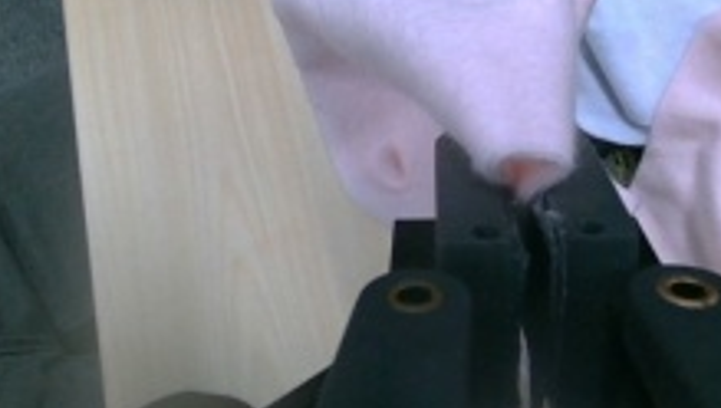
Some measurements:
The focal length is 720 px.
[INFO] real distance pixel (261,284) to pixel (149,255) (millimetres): 58
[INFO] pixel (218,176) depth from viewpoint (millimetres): 351
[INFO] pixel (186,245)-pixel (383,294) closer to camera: pixel (383,294)
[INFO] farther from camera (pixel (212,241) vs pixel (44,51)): pixel (44,51)
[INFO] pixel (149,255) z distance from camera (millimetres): 349
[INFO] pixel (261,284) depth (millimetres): 332
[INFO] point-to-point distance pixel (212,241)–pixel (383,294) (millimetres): 279
